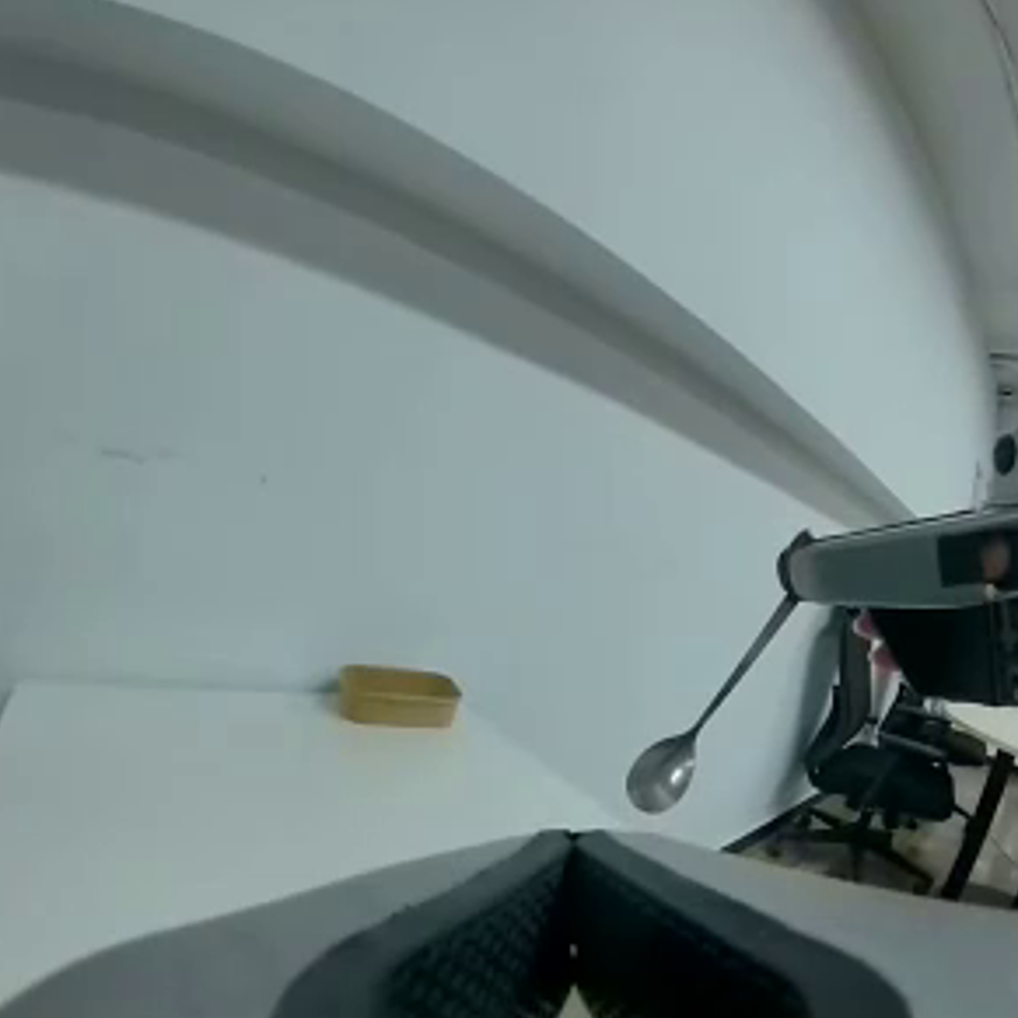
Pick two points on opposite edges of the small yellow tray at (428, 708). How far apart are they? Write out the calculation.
Real span ~ 16.2 cm
Opposite edges: (342, 693), (461, 703)
Span in the image = sqrt((461 - 342)**2 + (703 - 693)**2) = 119 px
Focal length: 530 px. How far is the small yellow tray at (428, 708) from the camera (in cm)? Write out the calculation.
Distance from the camera = focal length * real span / span in the image = 530 * 16.2 / 119 = 72.2 cm
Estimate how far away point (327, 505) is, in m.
0.683
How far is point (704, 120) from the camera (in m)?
0.829
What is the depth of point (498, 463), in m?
0.854
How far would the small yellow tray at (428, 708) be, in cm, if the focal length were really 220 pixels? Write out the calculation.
Distance from the camera = focal length * real span / span in the image = 220 * 16.2 / 119 = 29.9 cm
